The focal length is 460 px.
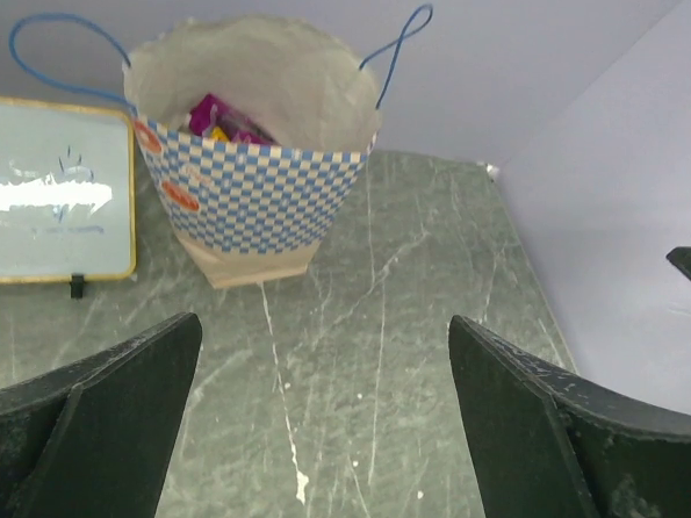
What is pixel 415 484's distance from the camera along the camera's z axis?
637 mm

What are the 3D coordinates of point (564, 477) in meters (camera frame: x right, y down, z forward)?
(0.035, 0.035, 0.071)

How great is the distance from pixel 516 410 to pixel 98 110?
0.61 meters

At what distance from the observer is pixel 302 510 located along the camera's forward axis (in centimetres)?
56.1

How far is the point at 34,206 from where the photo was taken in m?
0.53

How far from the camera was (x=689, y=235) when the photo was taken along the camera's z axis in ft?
2.46

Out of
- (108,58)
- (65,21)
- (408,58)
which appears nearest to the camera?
(65,21)

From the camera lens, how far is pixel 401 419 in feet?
2.23

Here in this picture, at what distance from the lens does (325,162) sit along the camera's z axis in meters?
0.51

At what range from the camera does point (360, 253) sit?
802 millimetres

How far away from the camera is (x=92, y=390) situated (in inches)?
3.45

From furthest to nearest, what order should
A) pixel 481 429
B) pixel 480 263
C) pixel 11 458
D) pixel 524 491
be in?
pixel 480 263 → pixel 481 429 → pixel 524 491 → pixel 11 458

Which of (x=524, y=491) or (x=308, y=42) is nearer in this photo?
(x=524, y=491)

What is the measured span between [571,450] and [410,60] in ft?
2.58

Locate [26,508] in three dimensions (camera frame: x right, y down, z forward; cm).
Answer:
(-5.0, 3.9, 6.9)

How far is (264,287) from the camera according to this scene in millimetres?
692

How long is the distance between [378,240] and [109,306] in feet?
1.48

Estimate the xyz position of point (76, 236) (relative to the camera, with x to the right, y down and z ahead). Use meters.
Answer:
(-0.333, -0.028, 0.556)

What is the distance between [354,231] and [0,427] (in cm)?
76.3

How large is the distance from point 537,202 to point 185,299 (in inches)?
30.78

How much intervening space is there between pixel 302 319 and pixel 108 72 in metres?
0.45

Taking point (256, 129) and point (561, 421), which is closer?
point (561, 421)

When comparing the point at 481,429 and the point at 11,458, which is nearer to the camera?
the point at 11,458
